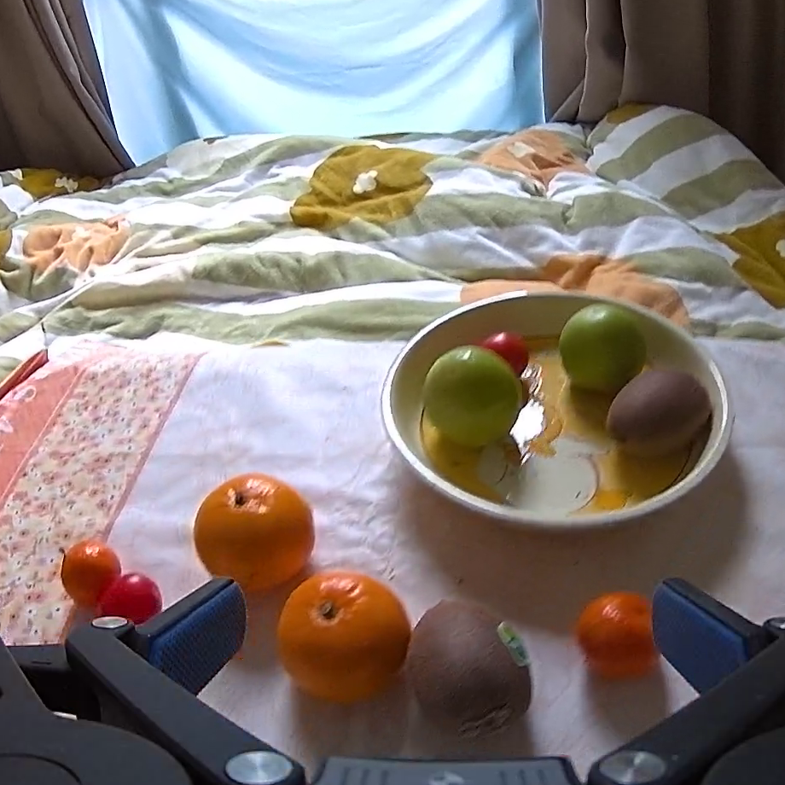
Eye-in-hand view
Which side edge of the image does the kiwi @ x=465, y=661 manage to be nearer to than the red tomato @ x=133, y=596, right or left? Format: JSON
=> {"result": "right"}
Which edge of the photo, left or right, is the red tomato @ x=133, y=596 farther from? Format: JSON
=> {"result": "right"}
